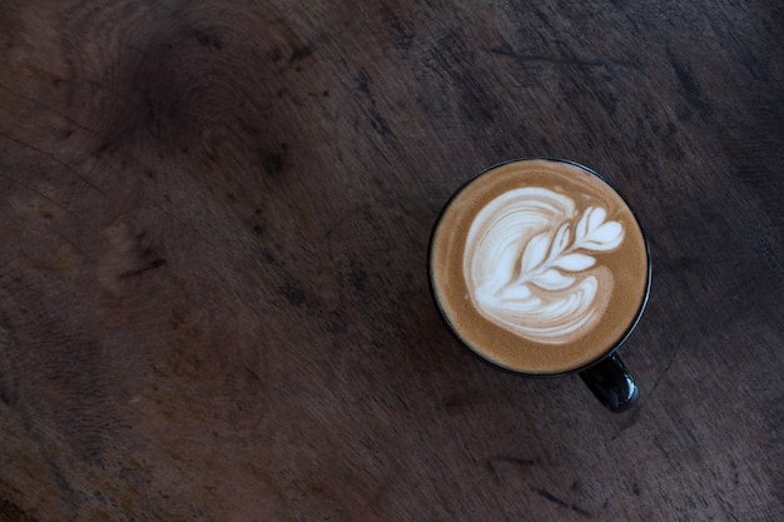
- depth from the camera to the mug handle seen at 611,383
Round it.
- 48 cm
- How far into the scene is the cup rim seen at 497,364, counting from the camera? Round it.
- 49 cm
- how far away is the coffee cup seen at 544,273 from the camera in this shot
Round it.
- 49 cm
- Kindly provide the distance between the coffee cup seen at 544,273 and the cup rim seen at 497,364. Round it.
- 4 cm
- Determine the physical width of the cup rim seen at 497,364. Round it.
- 9 cm
